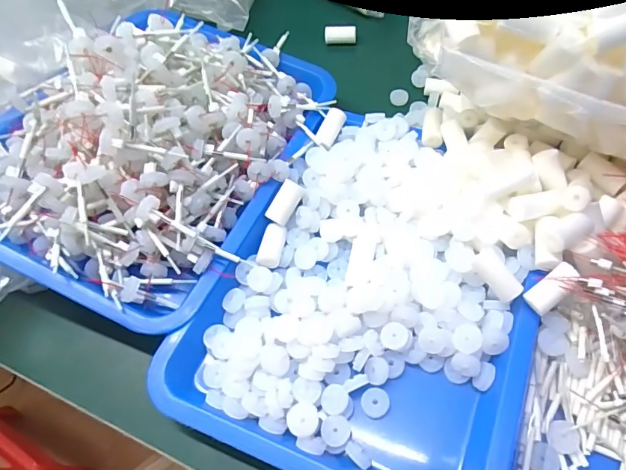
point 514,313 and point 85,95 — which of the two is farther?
point 85,95

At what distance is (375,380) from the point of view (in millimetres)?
331

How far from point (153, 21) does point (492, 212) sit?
0.338 metres

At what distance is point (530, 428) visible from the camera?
0.298 metres

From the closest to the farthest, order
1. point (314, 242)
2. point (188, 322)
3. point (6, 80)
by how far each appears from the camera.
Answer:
point (188, 322), point (314, 242), point (6, 80)

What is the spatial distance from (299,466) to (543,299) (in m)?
0.208

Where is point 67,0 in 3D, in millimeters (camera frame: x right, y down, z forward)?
(-266, -256, 509)

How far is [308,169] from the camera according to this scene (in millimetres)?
423

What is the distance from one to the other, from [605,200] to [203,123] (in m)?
0.347

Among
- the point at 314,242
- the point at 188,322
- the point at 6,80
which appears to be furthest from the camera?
the point at 6,80

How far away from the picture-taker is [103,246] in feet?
1.223

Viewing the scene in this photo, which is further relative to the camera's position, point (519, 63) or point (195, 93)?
point (195, 93)

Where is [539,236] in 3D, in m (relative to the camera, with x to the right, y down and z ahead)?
(0.178, 0.002, 0.331)

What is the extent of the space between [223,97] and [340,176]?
0.132 meters

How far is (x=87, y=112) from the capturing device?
366mm

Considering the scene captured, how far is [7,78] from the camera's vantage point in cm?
44.3

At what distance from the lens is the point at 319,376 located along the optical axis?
13.25 inches

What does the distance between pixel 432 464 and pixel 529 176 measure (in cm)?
22.6

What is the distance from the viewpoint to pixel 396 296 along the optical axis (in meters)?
0.351

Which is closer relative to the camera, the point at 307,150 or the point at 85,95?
the point at 85,95

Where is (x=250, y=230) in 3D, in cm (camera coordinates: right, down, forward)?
(-5.5, -0.4, 40.2)

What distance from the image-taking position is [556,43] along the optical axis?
291mm

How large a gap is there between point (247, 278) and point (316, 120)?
0.588 ft
